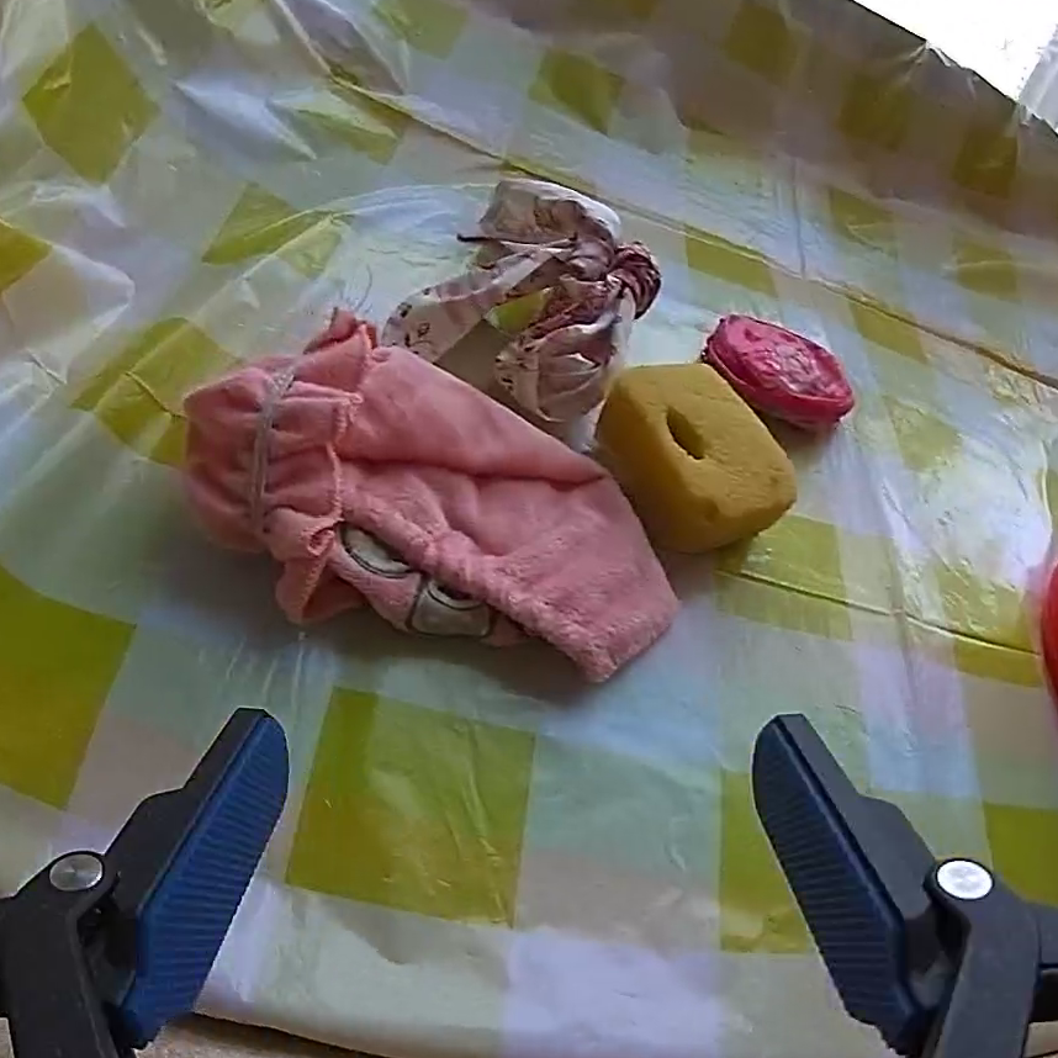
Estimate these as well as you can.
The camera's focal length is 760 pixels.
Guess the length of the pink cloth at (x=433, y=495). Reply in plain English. Tip to tip, the pink cloth at (x=433, y=495) measures about 14.2 cm.
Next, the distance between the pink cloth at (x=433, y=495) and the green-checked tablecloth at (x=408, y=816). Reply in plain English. The straight-line distance between the pink cloth at (x=433, y=495) and the green-checked tablecloth at (x=408, y=816) is 9.0 cm.
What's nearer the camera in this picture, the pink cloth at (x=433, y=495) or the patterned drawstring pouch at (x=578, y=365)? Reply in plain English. In the depth comparison of the pink cloth at (x=433, y=495) and the patterned drawstring pouch at (x=578, y=365), the closer one is the pink cloth.
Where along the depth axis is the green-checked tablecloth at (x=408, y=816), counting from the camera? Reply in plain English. The green-checked tablecloth at (x=408, y=816) appears at a camera distance of 17.7 cm.
